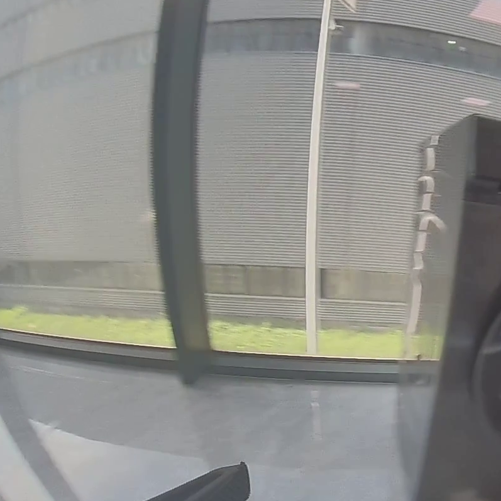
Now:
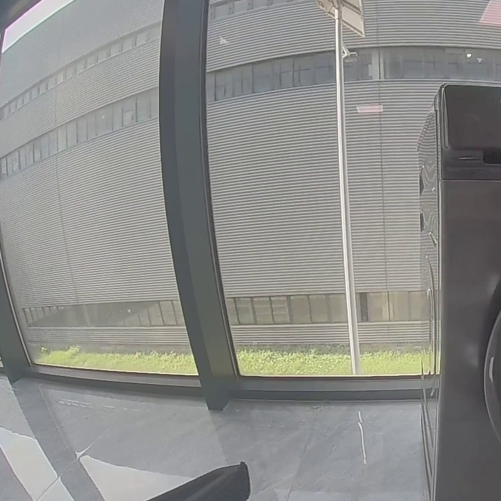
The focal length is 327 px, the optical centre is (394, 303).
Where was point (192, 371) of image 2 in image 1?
[165, 343]
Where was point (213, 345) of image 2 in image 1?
[189, 317]
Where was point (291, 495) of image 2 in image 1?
[272, 471]
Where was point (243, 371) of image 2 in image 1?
[216, 345]
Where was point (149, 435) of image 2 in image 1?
[123, 411]
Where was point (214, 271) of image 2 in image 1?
[194, 245]
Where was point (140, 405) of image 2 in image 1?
[109, 378]
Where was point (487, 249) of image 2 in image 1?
[491, 265]
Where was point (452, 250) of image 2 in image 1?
[461, 264]
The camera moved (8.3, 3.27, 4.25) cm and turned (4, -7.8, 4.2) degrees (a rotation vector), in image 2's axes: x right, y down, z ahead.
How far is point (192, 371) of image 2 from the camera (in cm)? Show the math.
Same point in image 1: (165, 343)
Lens distortion: too large to triangulate
Depth by eye ≈ 120.0 cm
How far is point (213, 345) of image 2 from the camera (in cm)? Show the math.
Same point in image 1: (189, 317)
Lens distortion: too large to triangulate
Depth by eye ≈ 105.0 cm
